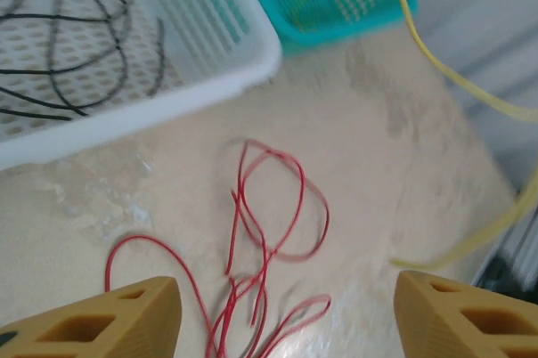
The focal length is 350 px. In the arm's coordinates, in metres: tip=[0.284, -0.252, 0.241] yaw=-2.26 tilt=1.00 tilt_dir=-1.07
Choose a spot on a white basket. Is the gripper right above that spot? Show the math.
White basket: pixel (223, 47)
Where the gripper would land: (140, 309)
Gap right in the image ≈ 0.025 m
Gap up in the image ≈ 0.226 m
Image right, in the arm's axes = (cos(yaw), sin(yaw)) = (cos(-2.26), sin(-2.26)) = (-0.636, -0.772)
Image up, in the arm's axes = (-sin(yaw), cos(yaw)) = (0.772, -0.636)
Move = gap right × image right + gap up × image up = 0.025 × (-0.636, -0.772) + 0.226 × (0.772, -0.636) = (0.159, -0.163) m
Target = tip + move = (0.284, -0.252) + (0.159, -0.163) = (0.443, -0.415) m
Distance to move = √(0.159² + (-0.163)²) = 0.228 m
Lined up (within 0.02 m)? 0.228 ≥ 0.02, so no
